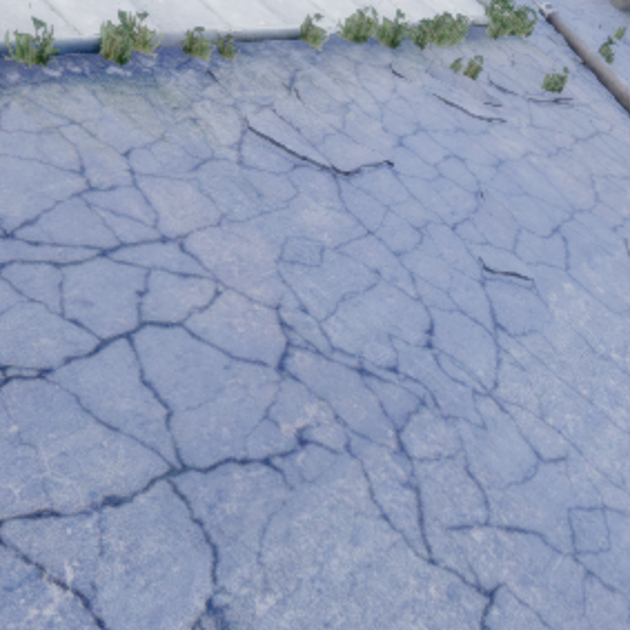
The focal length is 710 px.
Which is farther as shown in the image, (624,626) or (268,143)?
(268,143)

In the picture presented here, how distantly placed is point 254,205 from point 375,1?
6410 millimetres

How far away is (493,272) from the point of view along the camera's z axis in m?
6.84

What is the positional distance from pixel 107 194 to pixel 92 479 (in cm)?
241

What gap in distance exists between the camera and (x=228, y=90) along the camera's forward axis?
23.9ft

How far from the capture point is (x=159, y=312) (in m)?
4.94

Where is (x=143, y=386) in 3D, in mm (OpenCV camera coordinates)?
(-1029, 428, 4491)

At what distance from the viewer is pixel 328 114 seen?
7800mm

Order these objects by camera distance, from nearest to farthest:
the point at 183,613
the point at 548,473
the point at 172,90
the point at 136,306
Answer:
the point at 183,613 < the point at 136,306 < the point at 548,473 < the point at 172,90

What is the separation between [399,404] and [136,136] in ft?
10.5

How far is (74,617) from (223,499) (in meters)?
0.98

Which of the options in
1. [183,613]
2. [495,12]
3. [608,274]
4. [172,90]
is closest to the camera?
[183,613]

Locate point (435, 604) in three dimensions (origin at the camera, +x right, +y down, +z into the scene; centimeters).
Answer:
(72, 170, 423)

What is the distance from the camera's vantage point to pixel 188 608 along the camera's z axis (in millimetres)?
3700

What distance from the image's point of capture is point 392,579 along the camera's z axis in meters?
4.23

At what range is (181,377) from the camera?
4645 millimetres

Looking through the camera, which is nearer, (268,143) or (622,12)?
(268,143)

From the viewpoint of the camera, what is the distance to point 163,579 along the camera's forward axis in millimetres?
3751

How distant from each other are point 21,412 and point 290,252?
8.34 ft

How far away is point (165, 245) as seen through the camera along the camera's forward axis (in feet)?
17.7

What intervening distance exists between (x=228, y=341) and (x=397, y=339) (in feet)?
4.73

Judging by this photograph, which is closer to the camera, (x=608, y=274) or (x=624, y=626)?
(x=624, y=626)

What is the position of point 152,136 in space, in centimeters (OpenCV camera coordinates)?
(-138, -155, 625)
